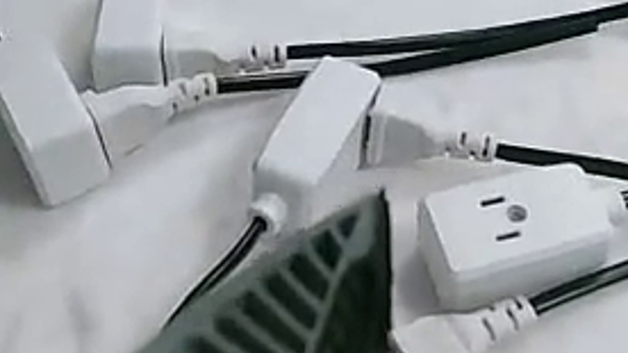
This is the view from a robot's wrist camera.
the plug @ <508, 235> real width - 1.3 inches
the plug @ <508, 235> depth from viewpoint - 10.8 inches
